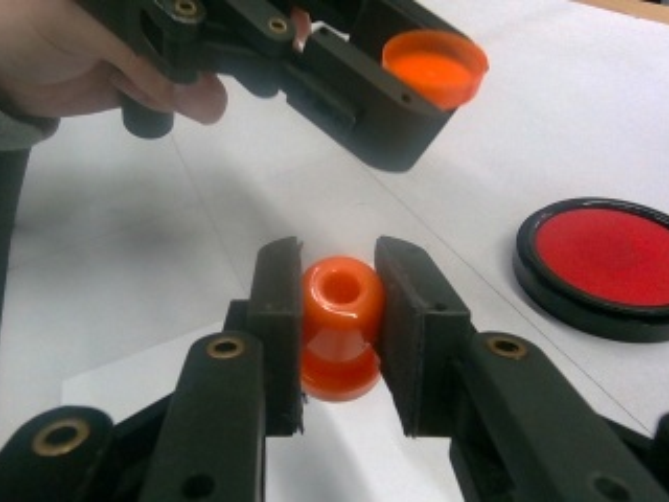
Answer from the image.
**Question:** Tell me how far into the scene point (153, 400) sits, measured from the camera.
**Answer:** 0.163 m

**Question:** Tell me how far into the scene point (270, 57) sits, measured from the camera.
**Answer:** 0.110 m

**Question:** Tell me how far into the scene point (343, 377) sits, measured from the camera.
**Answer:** 0.092 m

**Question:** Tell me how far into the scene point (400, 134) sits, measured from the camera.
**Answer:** 0.111 m

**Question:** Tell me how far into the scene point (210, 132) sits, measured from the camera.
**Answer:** 0.310 m

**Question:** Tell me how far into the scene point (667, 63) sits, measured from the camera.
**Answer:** 0.326 m

